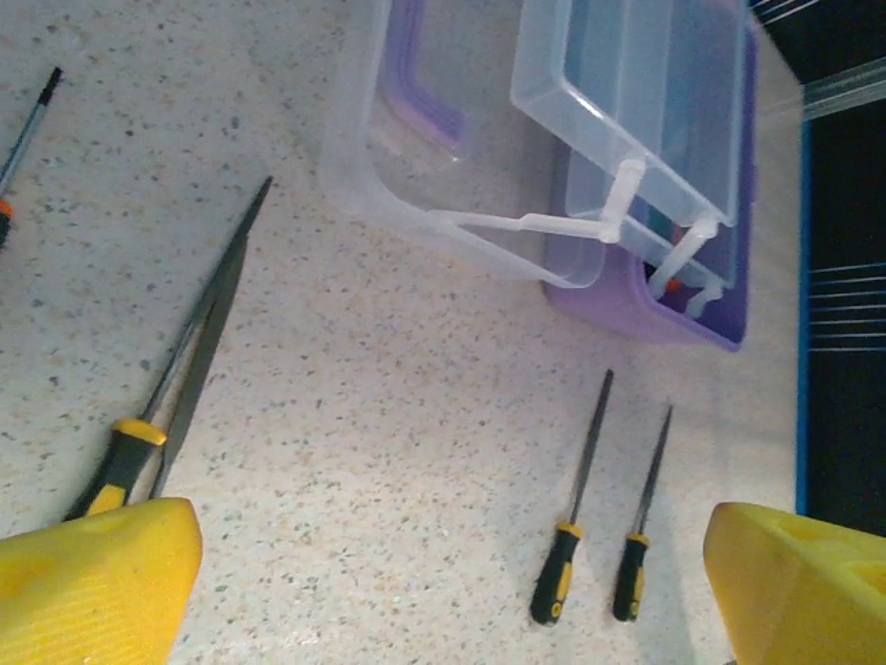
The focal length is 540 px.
Query: If the orange-and-black-handled screwdriver at (38, 111) and the yellow-and-black-handled screwdriver at (551, 588) are sorted by x with reverse=False, which ends up last, the yellow-and-black-handled screwdriver at (551, 588) or the orange-and-black-handled screwdriver at (38, 111)?
Result: The yellow-and-black-handled screwdriver
Query: If the camera image were mistakenly flipped horizontally, would the orange-and-black-handled screwdriver at (38, 111) appear to the left or right of the gripper?
Result: Right
Query: Pulled directly away from the camera, would the yellow-and-black-handled screwdriver at (551, 588) lead the way ahead of the orange-and-black-handled screwdriver at (38, 111)?
Result: Yes
Query: From the wrist camera's view, on which side of the gripper, left or right, could another object sit without sharing the yellow-and-black-handled screwdriver at (551, 588)'s side?
Result: Left
